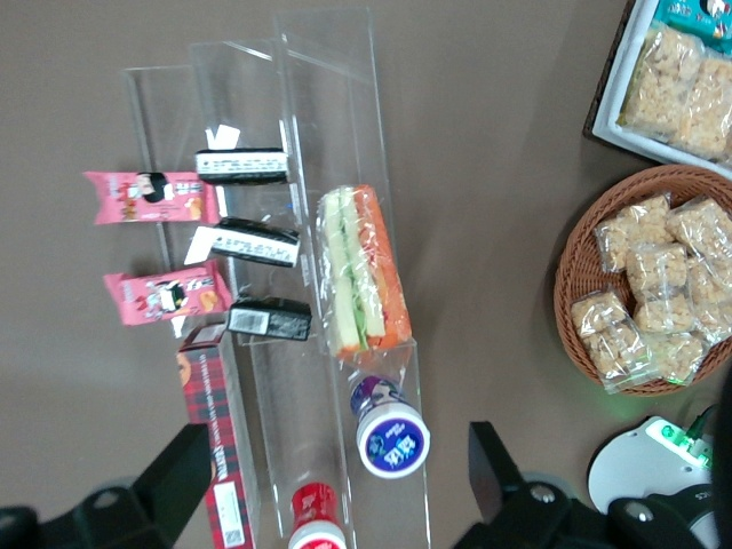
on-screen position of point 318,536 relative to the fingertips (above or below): below
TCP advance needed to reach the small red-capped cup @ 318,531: 22.5 centimetres
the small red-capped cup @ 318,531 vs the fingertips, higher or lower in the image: lower
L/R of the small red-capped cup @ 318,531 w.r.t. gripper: left
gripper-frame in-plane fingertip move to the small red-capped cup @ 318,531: 4.0 centimetres to the left and 21.5 centimetres down
